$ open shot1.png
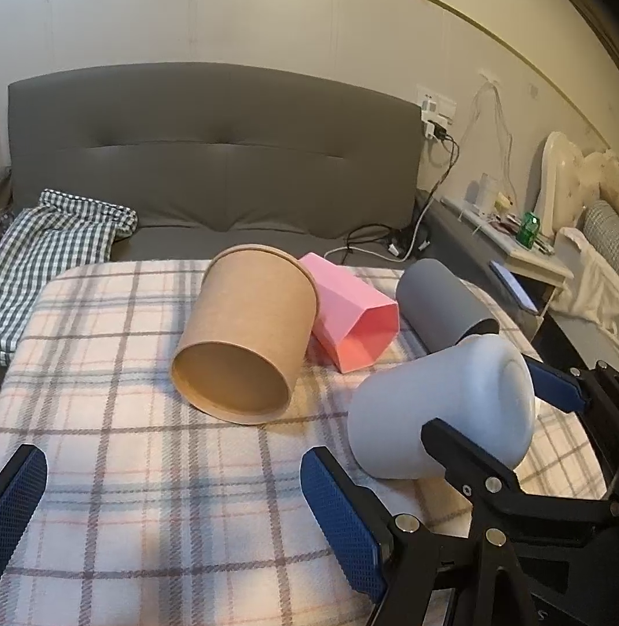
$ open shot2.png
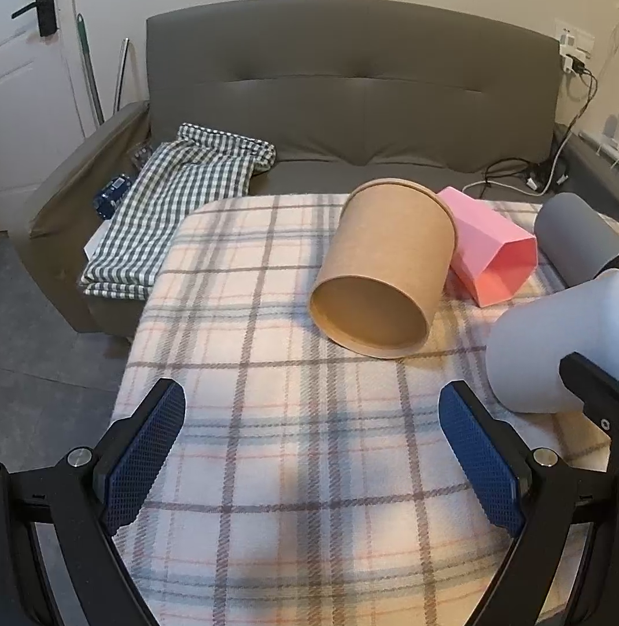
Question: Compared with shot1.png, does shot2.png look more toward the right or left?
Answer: Left

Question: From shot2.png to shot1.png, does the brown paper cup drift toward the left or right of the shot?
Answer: Left

